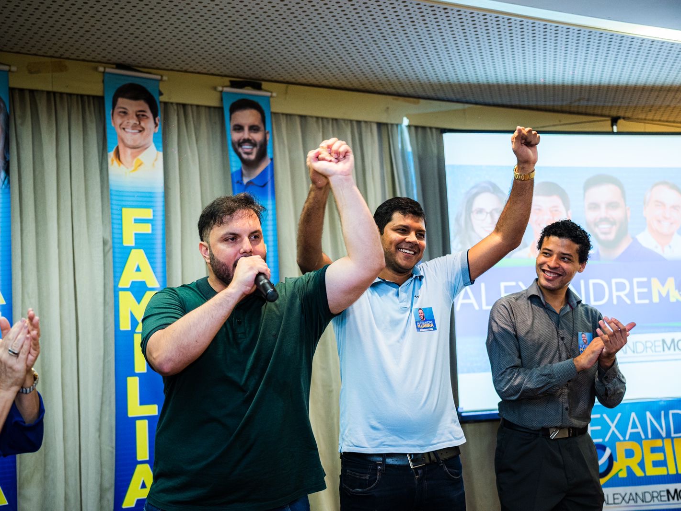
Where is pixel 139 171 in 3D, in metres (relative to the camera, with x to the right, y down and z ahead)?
(-0.96, -0.40, 3.22)

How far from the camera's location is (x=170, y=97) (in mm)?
3397

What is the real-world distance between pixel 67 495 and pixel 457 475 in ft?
5.71

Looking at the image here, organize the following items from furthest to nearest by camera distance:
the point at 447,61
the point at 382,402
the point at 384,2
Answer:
the point at 447,61, the point at 384,2, the point at 382,402

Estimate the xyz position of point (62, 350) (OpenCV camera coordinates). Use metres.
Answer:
(-1.25, 0.43, 3.05)

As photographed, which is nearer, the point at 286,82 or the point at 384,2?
the point at 384,2

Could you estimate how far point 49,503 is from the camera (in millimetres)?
2907

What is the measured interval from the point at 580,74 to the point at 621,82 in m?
0.30

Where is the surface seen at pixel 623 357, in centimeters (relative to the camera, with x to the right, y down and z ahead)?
(158, 57, 384)

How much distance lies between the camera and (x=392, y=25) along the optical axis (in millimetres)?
2994

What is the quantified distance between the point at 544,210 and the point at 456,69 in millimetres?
967

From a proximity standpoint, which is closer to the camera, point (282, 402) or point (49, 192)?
point (282, 402)

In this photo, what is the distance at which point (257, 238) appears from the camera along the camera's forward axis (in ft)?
6.28

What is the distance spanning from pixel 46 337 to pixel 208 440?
1586 millimetres

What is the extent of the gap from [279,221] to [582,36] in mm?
1739

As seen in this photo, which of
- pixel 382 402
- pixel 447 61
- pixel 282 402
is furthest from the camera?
pixel 447 61

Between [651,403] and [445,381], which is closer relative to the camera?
[445,381]

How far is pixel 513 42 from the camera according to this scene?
3270mm

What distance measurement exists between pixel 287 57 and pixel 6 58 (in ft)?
4.16

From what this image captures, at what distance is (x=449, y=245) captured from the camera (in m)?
3.80

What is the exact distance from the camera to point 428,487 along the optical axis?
2249mm

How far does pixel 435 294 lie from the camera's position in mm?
2487

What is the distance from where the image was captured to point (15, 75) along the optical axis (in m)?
3.05
